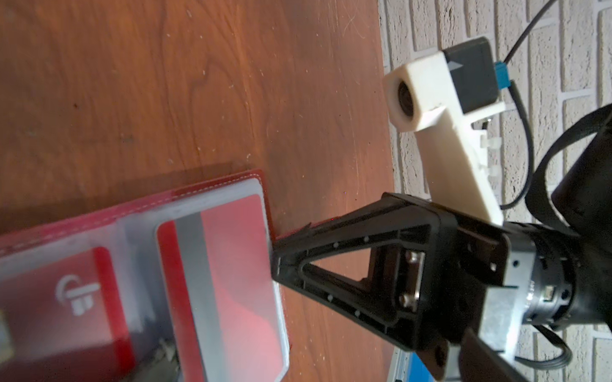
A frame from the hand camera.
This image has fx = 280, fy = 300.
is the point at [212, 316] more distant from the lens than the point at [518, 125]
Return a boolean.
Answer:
false
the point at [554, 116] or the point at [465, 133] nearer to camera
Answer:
point at [465, 133]
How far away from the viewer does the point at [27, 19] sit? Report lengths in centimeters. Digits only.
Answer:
7.9
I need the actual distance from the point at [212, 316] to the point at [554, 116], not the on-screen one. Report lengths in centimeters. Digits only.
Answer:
61.8
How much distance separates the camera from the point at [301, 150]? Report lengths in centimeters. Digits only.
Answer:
21.7
